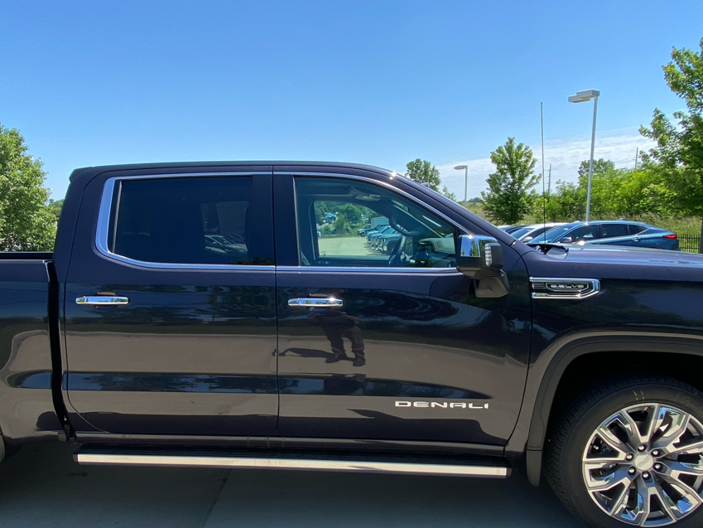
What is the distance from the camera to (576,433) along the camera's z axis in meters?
3.16

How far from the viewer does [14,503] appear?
3.51 metres

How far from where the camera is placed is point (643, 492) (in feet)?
10.6

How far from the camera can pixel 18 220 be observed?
24.6 metres

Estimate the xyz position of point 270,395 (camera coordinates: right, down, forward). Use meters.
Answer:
(-0.42, 0.67, 3.15)

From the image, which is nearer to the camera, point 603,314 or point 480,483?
point 603,314

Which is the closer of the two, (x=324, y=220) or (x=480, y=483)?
(x=324, y=220)

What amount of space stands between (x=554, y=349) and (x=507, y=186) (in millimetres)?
36914

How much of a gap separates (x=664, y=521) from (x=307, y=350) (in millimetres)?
1982

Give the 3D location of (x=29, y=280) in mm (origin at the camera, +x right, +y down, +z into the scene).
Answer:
(-1671, 88, 3129)

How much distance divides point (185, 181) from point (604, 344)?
2.29 metres

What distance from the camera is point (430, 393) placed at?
124 inches

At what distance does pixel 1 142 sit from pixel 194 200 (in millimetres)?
24798

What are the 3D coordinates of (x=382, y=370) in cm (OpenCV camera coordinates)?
(14, 53, 313)

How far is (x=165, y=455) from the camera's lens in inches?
125

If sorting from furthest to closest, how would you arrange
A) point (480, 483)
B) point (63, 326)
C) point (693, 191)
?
point (693, 191) > point (480, 483) > point (63, 326)

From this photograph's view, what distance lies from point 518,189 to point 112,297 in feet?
123

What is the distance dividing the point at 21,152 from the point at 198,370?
28271mm

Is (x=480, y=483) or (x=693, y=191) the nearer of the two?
(x=480, y=483)

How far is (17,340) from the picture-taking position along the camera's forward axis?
3102mm

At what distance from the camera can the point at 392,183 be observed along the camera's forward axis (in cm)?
336

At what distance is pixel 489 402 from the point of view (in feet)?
10.3

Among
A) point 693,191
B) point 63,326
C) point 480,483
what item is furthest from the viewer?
point 693,191
